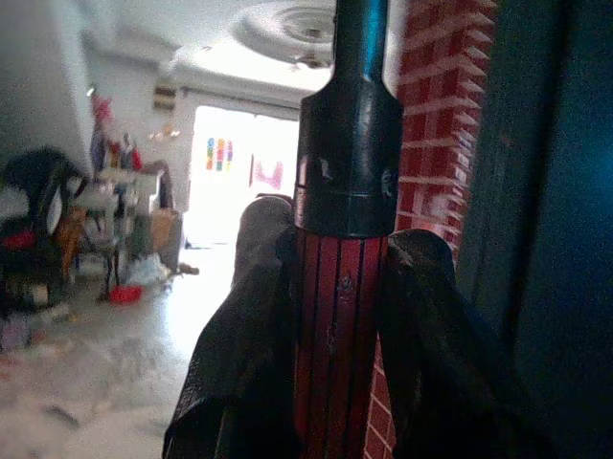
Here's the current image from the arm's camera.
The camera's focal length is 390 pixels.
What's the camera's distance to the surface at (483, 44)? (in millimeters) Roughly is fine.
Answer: 514
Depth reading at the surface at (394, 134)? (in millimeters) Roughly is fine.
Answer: 80
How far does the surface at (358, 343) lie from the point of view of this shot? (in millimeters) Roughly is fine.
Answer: 88
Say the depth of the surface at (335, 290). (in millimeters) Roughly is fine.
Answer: 84
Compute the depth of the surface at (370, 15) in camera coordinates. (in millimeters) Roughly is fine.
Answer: 75
